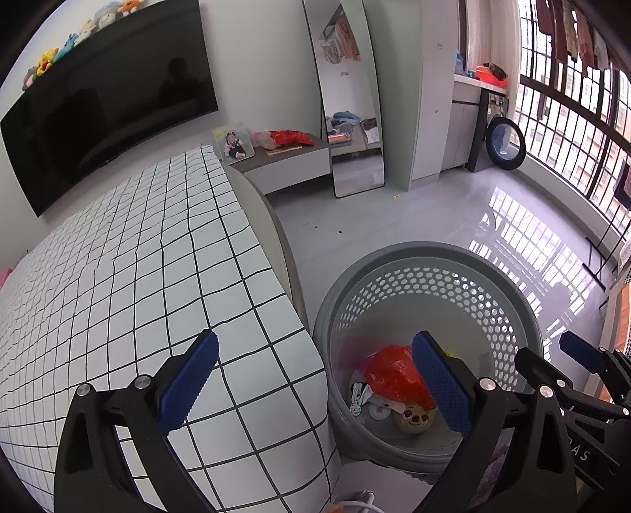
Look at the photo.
Which one is more in the foreground, the white black-gridded cover at pixel (x=138, y=276) or the round tan face toy at pixel (x=414, y=418)? Tell me briefly.
=> The white black-gridded cover, I think.
Can you see whether the crumpled red plastic bag at pixel (x=391, y=375) or the surface at (x=360, y=118) is farther from the camera? Tell me briefly.
=> Looks like the surface at (x=360, y=118).
what's the gap in depth from the surface at (x=139, y=348) to the grey perforated basket at pixel (x=430, y=253)
Give it in cm. Tell me briefly.
=> 10.2 cm more distance.
The surface at (x=363, y=391) — depth in cm? Tell me briefly.
=> 38.9 cm.
